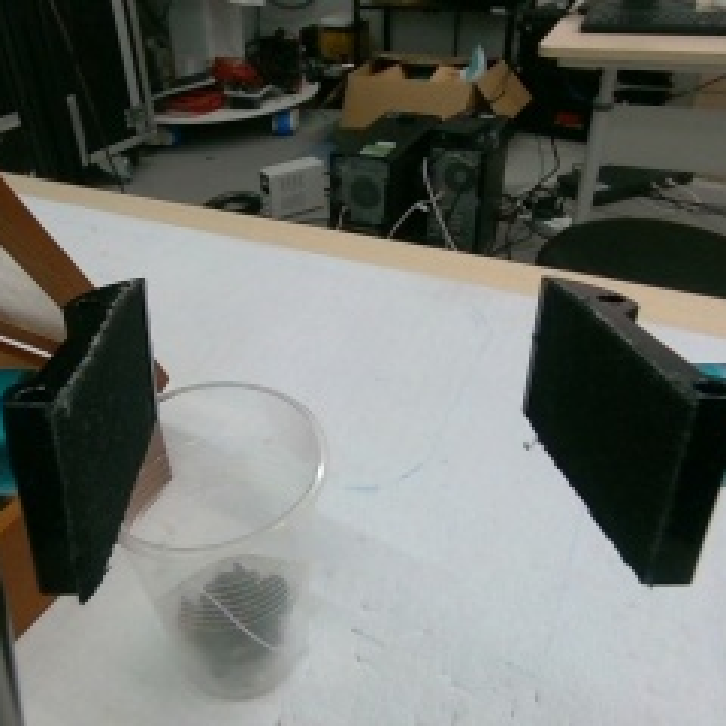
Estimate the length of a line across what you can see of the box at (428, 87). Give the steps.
Actual span ≈ 66.1 cm
Opposite edges: (346, 94), (518, 80)
Apparent span = √((518 − 346)² + (94 − 80)²) = 173 px
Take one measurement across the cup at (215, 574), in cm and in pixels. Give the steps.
Actual span ≈ 10.3 cm
Opposite edges: (203, 688), (235, 385)
Apparent span = √((235 − 203)² + (688 − 385)²) = 305 px
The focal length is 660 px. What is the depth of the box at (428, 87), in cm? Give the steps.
Depth = focal length × actual span ÷ apparent span = 660 × 66.1 ÷ 173 = 252.2 cm
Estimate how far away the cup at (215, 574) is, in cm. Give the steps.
Depth = focal length × actual span ÷ apparent span = 660 × 10.3 ÷ 305 = 22.3 cm
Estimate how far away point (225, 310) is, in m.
0.438
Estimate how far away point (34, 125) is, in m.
2.130
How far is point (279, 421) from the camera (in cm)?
21.7
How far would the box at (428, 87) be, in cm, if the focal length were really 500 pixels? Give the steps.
Depth = focal length × actual span ÷ apparent span = 500 × 66.1 ÷ 173 = 191.0 cm
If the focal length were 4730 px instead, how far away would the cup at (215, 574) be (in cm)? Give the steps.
Depth = focal length × actual span ÷ apparent span = 4730 × 10.3 ÷ 305 = 159.7 cm
